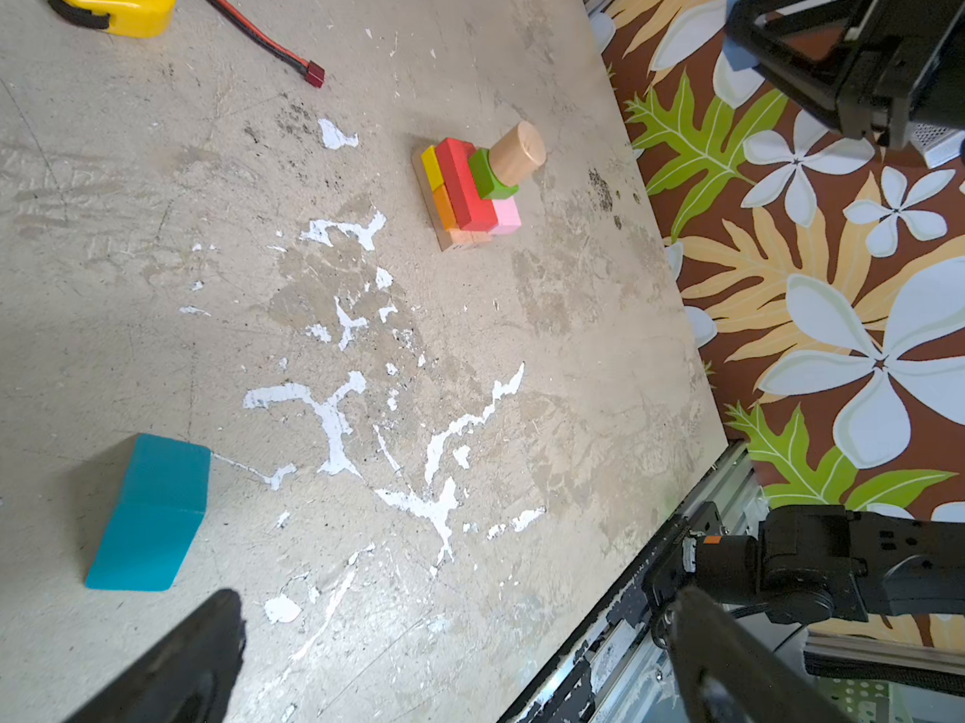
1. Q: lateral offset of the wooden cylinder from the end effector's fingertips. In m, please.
Right: 0.045 m.
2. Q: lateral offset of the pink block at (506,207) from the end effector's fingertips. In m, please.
Right: 0.042 m.
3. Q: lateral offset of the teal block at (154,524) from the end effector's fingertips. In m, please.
Left: 0.116 m.
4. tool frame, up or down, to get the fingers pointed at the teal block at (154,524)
Down.
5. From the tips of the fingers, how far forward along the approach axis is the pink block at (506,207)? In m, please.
0.295 m.
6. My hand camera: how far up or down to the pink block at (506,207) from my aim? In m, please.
Up: 0.040 m.
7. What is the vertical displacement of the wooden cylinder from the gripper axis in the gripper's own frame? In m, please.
Up: 0.077 m.
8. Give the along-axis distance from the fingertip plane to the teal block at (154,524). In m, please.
0.066 m.
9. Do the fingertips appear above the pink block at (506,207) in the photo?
No.
